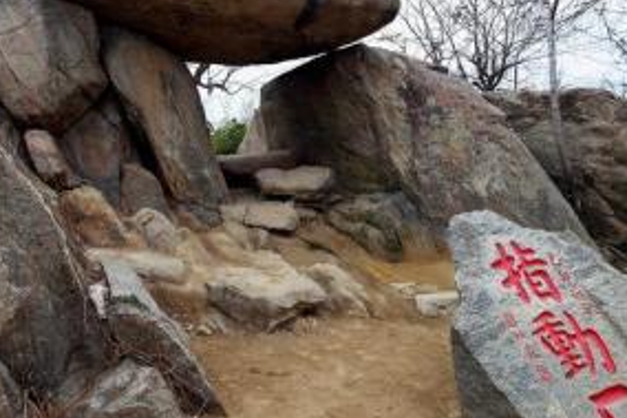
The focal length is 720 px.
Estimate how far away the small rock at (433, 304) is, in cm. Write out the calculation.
Edge pixels: (414, 303), (458, 297)
Physical size ~ 37.9 cm
Size in the image = sqrt((458 - 414)**2 + (303 - 297)**2) = 44 px
Depth = focal length * physical size / size in the image = 720 * 37.9 / 44 = 620.2 cm
